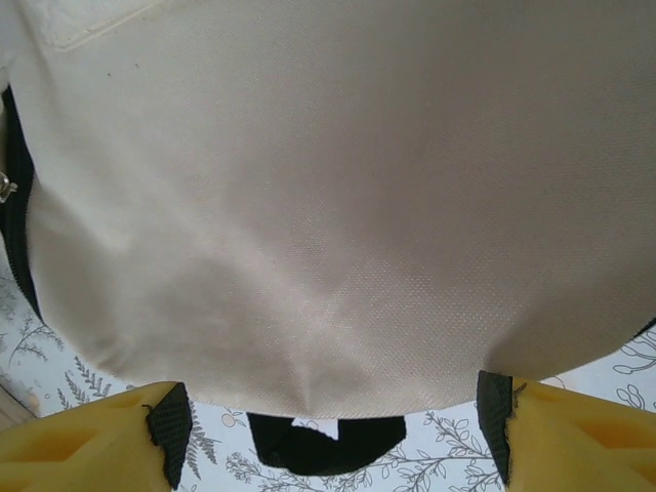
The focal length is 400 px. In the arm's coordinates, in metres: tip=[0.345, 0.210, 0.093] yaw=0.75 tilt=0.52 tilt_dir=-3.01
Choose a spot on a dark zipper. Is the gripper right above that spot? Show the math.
Dark zipper: at (18, 163)
Going straight down, the gripper lands at: (385, 340)
Error right in the image ≈ -0.193 m
Error up in the image ≈ 0.063 m
Image right, in the arm's axes = (cos(yaw), sin(yaw)) = (cos(0.75), sin(0.75)) = (0.732, 0.682)
Image up, in the arm's axes = (-sin(yaw), cos(yaw)) = (-0.682, 0.732)
Move = error right * image right + error up * image up = -0.193 * (0.732, 0.682) + 0.063 * (-0.682, 0.732) = (-0.184, -0.086) m
New position = tip + move = (0.345, 0.210) + (-0.184, -0.086) = (0.161, 0.124) m
Length of the move = sqrt((-0.184)^2 + (-0.086)^2) = 0.203 m
Lined up (within 0.02 m)? 0.203 >= 0.02, so no
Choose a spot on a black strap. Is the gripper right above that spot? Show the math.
Black strap: at (301, 450)
Going straight down, the gripper lands at: (385, 340)
Error right in the image ≈ -0.031 m
Error up in the image ≈ -0.048 m
Image right, in the arm's axes = (cos(yaw), sin(yaw)) = (cos(0.75), sin(0.75)) = (0.732, 0.682)
Image up, in the arm's axes = (-sin(yaw), cos(yaw)) = (-0.682, 0.732)
Move = error right * image right + error up * image up = -0.031 * (0.732, 0.682) + (-0.048) * (-0.682, 0.732) = (0.010, -0.056) m
New position = tip + move = (0.345, 0.210) + (0.010, -0.056) = (0.355, 0.154) m
Length of the move = sqrt(0.010^2 + (-0.056)^2) = 0.057 m
Lined up (within 0.02 m)? 0.057 >= 0.02, so no
